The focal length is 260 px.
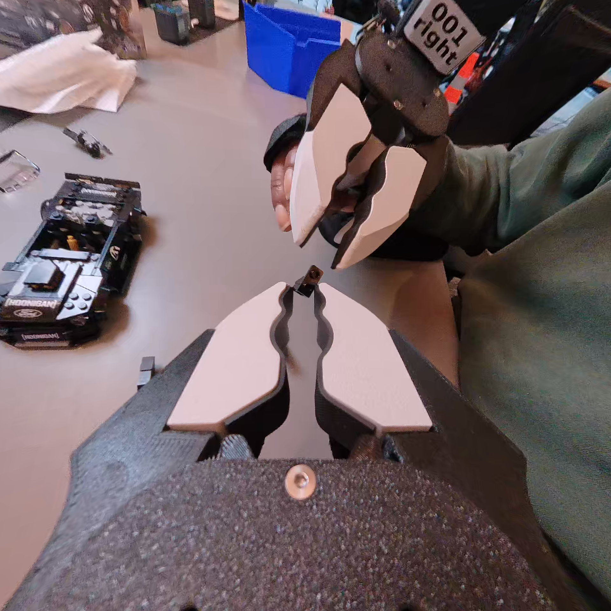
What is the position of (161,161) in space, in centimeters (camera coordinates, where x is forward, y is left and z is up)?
(33.6, 18.9, 18.9)

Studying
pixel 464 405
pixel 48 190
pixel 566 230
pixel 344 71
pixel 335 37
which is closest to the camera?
pixel 464 405

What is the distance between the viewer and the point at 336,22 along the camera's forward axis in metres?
0.653

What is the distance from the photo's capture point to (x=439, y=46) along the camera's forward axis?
153mm

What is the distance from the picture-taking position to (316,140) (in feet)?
0.422

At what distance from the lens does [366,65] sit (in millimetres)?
144

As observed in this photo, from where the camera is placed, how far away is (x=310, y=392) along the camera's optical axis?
21.4 centimetres

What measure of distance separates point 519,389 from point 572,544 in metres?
0.086

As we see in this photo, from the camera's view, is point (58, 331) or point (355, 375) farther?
point (58, 331)

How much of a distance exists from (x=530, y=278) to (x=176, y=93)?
587 millimetres

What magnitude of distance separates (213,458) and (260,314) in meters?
0.052

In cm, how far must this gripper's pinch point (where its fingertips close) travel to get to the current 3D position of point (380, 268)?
19.9

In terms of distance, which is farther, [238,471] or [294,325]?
[294,325]

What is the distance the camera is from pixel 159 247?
26.1 cm

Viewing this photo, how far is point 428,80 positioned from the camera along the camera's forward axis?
16.5cm

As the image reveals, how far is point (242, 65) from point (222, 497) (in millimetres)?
839

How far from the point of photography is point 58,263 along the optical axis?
0.657 ft

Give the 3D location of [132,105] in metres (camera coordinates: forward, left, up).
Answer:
(0.394, 0.265, 0.308)

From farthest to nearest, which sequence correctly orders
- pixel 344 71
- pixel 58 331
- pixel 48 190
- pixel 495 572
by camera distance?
pixel 48 190, pixel 58 331, pixel 344 71, pixel 495 572

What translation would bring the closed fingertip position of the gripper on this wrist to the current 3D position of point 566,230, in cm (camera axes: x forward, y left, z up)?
(6.7, -21.6, 5.2)

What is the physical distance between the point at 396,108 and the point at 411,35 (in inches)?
1.99

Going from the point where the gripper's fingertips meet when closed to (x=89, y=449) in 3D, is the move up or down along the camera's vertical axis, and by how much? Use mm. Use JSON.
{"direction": "down", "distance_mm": 42}

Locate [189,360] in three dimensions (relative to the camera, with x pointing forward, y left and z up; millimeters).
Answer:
(80, 36, -17)

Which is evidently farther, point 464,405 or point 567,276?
point 567,276

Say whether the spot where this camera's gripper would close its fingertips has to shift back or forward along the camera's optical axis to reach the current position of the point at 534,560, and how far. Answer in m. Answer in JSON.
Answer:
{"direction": "back", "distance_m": 0.100}

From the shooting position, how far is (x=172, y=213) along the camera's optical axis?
0.290 m

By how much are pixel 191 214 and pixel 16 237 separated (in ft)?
0.495
